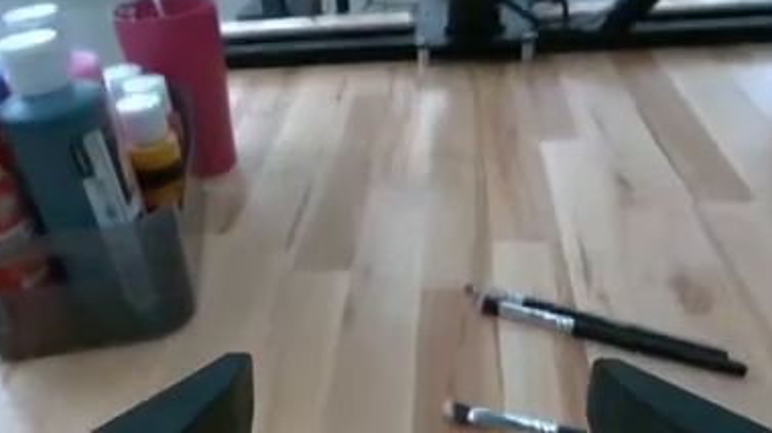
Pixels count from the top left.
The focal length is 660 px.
Which way, left or right, is the wrong direction to pan the camera to centre the red cup near (171, 43)?
Answer: right
If I nudge the red cup near (171, 43) horizontally to decrease its separation from the gripper, does it move left or right?
Answer: right
